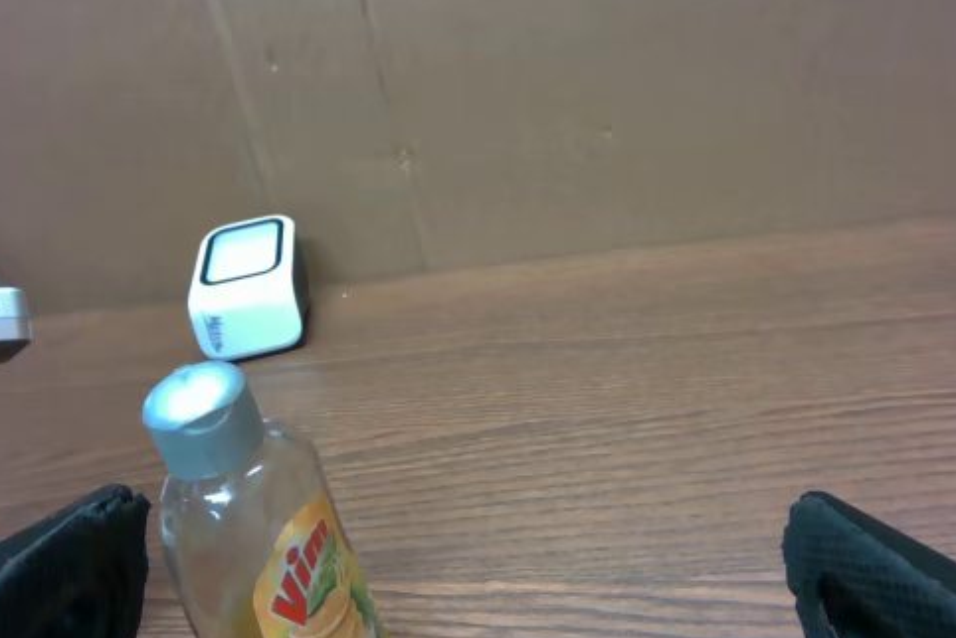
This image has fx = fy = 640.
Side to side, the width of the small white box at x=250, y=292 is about 0.10 metres.
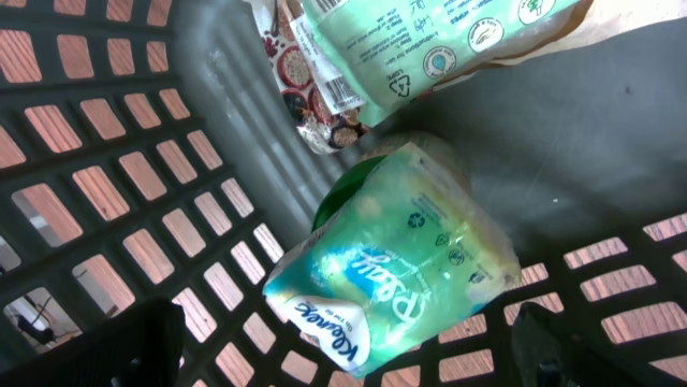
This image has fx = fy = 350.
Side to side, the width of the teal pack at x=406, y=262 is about 0.05 metres.
